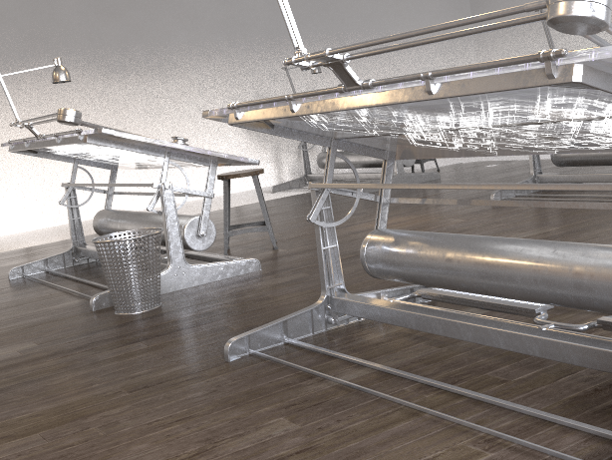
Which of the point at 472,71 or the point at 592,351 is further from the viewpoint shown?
the point at 592,351

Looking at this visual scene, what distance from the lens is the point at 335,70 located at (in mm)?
2431

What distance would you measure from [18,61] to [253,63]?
2.77 m

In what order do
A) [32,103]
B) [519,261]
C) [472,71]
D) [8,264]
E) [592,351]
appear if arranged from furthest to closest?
1. [32,103]
2. [8,264]
3. [519,261]
4. [592,351]
5. [472,71]

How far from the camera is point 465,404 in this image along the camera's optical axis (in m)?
2.48

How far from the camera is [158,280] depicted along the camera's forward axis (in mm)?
4408

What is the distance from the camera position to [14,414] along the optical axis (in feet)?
9.86

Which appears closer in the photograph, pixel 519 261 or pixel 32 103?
pixel 519 261

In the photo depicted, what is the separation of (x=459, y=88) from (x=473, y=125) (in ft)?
1.99

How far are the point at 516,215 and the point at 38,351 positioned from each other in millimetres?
3216

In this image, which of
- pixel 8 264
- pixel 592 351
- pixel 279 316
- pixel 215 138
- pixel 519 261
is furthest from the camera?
pixel 215 138

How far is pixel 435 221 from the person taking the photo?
5.98 metres

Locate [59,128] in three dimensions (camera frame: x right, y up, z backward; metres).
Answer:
(-2.63, 1.09, -9.45)

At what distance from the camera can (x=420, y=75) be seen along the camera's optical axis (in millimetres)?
2182

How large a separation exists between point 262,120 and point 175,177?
737 cm

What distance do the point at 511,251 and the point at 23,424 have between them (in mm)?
1635

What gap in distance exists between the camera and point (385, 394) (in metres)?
2.60

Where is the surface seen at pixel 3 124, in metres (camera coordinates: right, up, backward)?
(-3.11, 1.09, -9.15)

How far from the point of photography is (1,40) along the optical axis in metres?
9.09

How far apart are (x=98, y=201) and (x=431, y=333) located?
7.05m

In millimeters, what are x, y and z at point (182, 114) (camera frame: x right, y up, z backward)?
(-1421, 1337, -10174)

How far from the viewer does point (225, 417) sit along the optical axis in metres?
2.67

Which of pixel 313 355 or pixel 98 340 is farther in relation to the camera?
pixel 98 340
